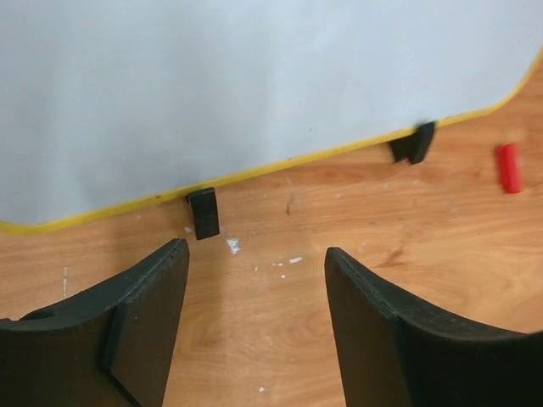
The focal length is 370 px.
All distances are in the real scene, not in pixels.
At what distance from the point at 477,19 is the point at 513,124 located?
15.7 centimetres

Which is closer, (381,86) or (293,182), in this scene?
(381,86)

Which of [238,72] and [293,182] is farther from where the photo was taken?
[293,182]

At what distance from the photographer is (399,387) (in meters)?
0.070

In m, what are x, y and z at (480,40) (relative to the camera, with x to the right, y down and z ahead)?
(0.122, -0.095, 0.217)

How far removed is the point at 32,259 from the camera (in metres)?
0.181

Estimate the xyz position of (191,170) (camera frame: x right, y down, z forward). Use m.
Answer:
(-0.039, -0.016, 0.176)

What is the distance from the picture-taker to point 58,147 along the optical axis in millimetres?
136

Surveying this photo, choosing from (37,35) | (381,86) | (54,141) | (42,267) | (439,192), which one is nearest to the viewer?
(37,35)

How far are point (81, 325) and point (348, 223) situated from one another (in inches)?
8.10

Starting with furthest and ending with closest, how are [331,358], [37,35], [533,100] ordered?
[533,100] → [331,358] → [37,35]

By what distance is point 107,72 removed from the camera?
12.7cm

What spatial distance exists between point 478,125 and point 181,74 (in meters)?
0.266

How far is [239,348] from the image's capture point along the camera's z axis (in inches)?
8.25

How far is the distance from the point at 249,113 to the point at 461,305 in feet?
0.702

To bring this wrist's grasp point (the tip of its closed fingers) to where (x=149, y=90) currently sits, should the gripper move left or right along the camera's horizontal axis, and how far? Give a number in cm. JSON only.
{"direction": "left", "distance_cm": 4.1}

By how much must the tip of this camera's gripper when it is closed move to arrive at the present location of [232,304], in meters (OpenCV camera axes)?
(-0.017, 0.039, 0.064)

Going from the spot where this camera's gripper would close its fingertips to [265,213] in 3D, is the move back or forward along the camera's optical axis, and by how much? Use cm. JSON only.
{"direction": "forward", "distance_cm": 8.1}

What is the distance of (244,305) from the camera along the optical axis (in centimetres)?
21.5

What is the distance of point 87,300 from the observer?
83mm

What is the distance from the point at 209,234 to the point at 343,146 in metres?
0.095

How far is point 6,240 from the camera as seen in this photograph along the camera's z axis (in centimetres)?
17.8

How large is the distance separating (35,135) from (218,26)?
0.079 m

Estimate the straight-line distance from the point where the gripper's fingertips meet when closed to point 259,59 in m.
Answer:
0.082

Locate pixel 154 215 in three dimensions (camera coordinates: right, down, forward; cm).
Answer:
(-6.6, 0.7, 20.6)

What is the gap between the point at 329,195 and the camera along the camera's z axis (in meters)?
0.248
